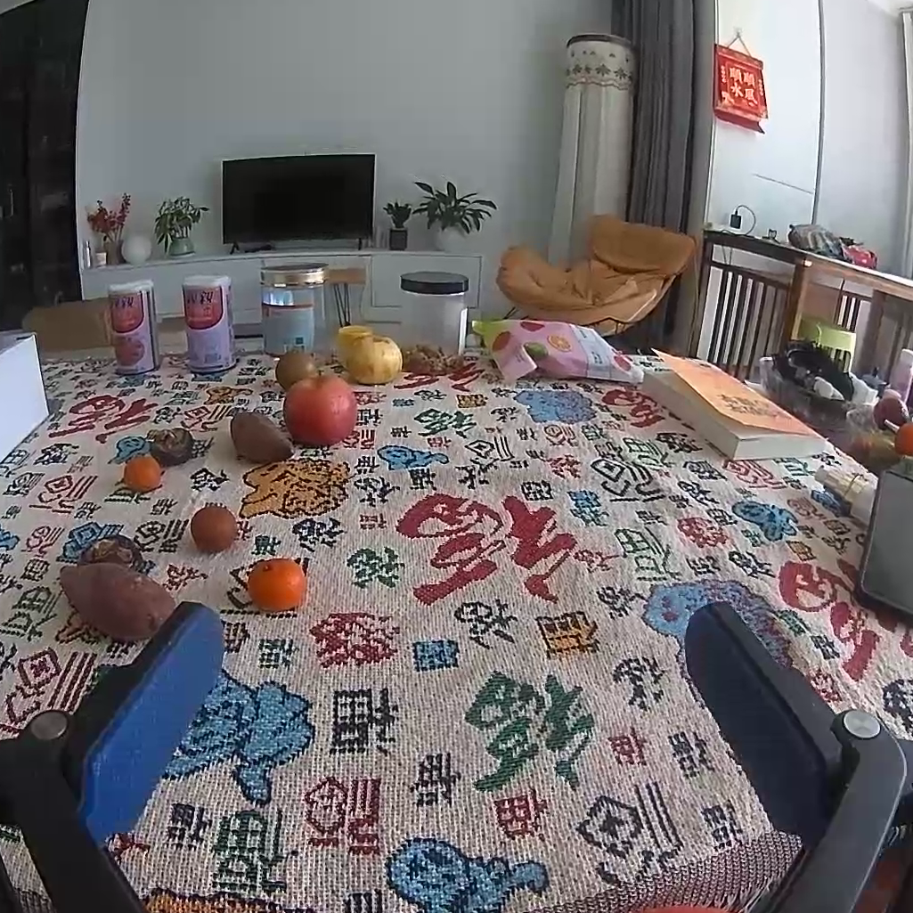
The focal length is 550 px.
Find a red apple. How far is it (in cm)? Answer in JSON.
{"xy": [321, 408], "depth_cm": 46.2}
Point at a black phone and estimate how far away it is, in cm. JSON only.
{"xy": [900, 576], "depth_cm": 30.1}
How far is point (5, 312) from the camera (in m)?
2.58
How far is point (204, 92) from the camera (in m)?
2.42
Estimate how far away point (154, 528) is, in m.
0.35
